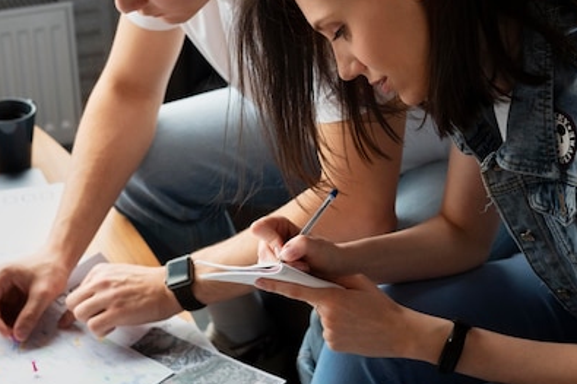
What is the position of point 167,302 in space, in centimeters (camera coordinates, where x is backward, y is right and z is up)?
(-142, -15, -14)

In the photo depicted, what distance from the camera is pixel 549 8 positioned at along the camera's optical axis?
1256 millimetres

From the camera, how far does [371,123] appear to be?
1.48m

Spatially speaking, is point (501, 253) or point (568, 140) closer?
point (568, 140)

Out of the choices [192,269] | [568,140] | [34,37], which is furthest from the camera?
[34,37]

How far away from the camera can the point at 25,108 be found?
5.76ft

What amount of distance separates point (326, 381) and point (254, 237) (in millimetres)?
225

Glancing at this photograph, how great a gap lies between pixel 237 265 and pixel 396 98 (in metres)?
0.30

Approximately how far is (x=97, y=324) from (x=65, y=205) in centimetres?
27

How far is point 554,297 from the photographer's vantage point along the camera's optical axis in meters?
1.42

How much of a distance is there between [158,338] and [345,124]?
1.20ft

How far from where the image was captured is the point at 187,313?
147 cm

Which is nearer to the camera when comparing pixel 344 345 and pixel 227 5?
pixel 344 345

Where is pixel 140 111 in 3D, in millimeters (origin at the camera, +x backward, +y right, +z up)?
(-1840, -233, 127)

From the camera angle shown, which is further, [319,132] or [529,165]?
[319,132]

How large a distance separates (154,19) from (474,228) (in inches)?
24.5

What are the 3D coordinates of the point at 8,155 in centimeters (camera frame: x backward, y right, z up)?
(-173, -42, 5)

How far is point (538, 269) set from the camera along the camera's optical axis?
1367mm

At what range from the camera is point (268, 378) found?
1.30m

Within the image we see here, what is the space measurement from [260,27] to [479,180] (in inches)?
13.7

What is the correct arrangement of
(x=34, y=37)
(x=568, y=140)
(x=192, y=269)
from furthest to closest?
(x=34, y=37), (x=192, y=269), (x=568, y=140)

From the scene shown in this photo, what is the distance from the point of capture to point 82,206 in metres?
1.58

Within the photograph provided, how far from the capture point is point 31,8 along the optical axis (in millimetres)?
2649
